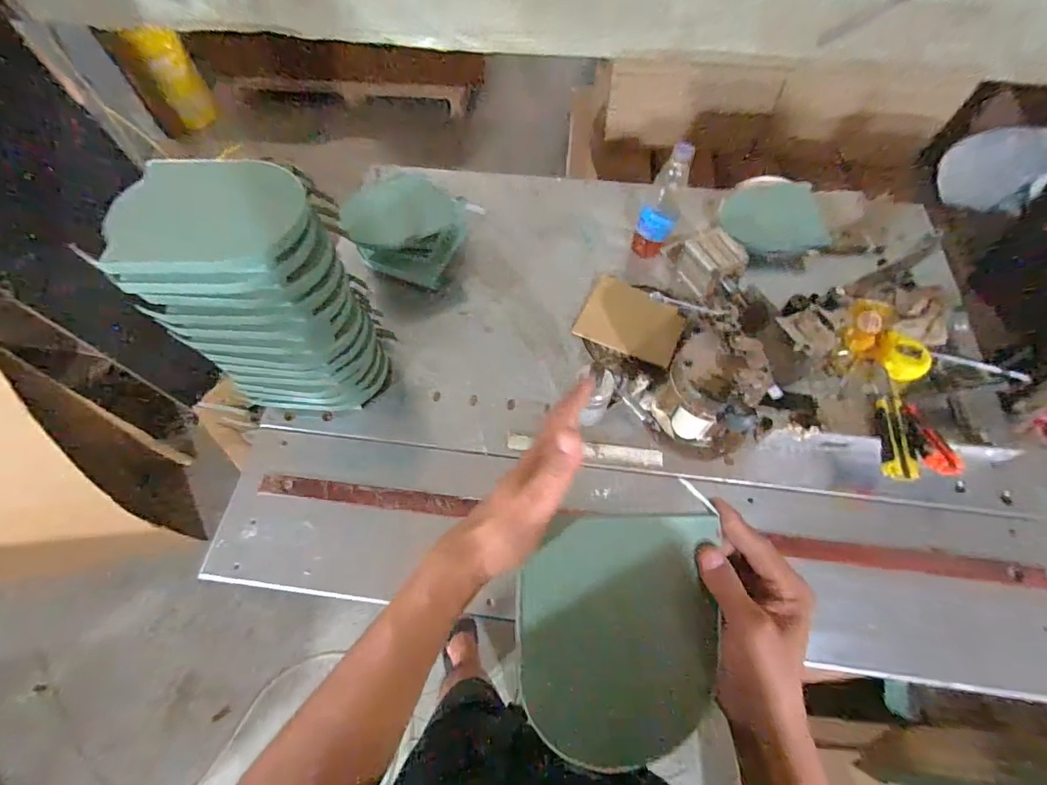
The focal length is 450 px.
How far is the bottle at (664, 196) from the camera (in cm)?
77.4
